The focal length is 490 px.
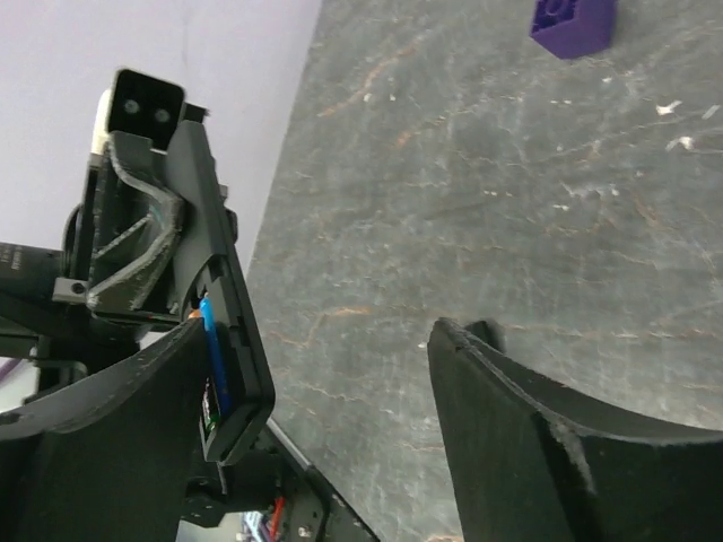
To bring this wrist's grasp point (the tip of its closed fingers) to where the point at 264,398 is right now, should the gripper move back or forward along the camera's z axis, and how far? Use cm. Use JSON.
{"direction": "back", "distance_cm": 2.2}

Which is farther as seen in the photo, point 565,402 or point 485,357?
point 485,357

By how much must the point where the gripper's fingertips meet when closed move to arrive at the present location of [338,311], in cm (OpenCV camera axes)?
(-1.1, 2.4, 35.3)

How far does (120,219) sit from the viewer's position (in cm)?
23.6

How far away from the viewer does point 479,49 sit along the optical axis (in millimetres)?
416

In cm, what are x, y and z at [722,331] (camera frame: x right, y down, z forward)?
(17.4, 2.9, 24.9)

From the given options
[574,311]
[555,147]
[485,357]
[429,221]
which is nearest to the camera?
[485,357]

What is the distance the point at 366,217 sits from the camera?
496 mm

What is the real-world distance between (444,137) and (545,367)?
0.704ft

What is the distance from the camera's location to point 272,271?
0.635m

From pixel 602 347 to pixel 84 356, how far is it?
12.74 inches

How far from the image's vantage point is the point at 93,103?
23.78 inches

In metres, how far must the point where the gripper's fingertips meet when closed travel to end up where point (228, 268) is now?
0.036

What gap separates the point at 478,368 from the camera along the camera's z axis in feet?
0.349

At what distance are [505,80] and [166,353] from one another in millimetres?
360

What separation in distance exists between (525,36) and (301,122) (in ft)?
1.130

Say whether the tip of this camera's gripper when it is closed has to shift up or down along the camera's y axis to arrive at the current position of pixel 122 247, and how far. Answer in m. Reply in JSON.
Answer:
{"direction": "up", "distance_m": 0.028}

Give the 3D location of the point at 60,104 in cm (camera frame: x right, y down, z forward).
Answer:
(-37.9, -21.0, 58.4)

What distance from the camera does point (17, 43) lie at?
0.547m

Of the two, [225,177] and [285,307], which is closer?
[285,307]

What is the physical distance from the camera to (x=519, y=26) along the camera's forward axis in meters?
0.387

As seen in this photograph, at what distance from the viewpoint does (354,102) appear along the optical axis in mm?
557

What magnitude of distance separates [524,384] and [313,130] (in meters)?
0.573

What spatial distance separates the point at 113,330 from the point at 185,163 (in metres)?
0.157

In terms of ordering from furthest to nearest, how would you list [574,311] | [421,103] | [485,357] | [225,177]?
1. [225,177]
2. [421,103]
3. [574,311]
4. [485,357]

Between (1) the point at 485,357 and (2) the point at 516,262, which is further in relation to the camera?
(2) the point at 516,262

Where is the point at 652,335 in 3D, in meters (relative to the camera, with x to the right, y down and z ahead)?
(0.155, 0.035, 0.272)
